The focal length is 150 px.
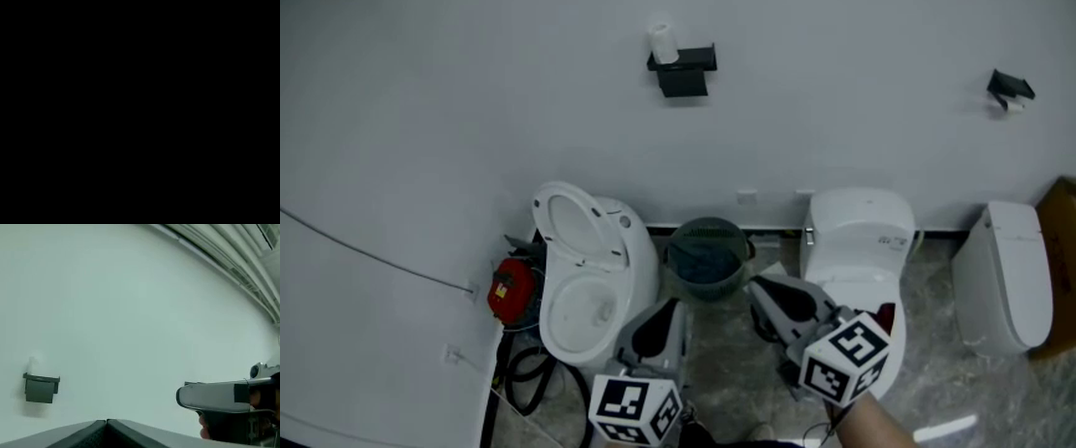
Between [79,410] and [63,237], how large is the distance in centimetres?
119.7

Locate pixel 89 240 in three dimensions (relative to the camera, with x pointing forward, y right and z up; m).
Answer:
(0.969, -0.353, 0.737)

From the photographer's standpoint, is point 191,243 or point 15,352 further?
point 191,243

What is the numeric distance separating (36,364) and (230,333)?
2105 millimetres

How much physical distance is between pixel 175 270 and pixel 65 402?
4.851 feet

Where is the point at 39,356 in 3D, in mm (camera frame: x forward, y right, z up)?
(663, -539, -108)

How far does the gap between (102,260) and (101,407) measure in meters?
1.022

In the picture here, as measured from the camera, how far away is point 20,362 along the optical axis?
0.603 m

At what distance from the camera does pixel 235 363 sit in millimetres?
1814

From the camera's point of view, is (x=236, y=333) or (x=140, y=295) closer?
(x=140, y=295)

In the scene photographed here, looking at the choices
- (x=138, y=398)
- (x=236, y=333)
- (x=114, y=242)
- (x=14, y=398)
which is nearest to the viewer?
(x=14, y=398)

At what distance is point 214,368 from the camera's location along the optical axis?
150.4 cm

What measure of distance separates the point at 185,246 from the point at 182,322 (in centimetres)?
102.7

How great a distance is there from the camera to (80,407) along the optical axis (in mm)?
740

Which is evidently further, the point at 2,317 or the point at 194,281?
the point at 194,281

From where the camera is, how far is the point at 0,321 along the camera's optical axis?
22.41 inches

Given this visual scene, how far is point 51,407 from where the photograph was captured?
25.64 inches

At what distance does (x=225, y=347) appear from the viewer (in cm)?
169.3

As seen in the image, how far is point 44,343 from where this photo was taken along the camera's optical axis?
689 millimetres

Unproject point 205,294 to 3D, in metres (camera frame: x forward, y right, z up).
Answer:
(1.649, 0.762, 0.474)

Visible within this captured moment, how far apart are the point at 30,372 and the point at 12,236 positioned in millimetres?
951

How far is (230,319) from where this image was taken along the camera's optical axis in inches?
74.33

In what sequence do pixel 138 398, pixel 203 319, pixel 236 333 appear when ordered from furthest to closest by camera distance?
pixel 236 333
pixel 203 319
pixel 138 398
